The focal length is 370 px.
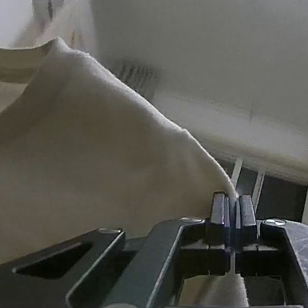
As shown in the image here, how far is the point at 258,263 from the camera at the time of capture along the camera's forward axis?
9.7 centimetres

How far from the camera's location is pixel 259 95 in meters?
2.931

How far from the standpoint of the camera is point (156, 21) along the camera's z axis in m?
2.570

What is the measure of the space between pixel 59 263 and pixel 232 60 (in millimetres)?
2729

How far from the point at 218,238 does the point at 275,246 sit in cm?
1.6

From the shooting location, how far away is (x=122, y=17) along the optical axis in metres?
2.673

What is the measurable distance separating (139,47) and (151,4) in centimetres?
55.9

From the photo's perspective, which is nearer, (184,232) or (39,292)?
(39,292)

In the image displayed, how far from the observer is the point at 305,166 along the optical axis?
3059 mm

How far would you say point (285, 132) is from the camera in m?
3.184

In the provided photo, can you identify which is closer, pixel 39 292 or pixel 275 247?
pixel 39 292

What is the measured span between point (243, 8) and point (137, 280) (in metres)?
2.326

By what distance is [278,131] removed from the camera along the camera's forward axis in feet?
10.477

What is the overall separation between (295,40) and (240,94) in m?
0.868

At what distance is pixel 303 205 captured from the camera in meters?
3.052

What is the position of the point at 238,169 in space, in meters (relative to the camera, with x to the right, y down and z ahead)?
(0.730, 0.137, 3.201)

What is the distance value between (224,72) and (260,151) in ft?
2.542

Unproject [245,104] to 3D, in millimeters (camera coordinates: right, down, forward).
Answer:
(780, -424, 3136)

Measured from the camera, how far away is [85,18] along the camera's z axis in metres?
2.324

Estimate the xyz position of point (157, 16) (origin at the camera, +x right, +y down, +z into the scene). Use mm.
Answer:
(2, -961, 2525)
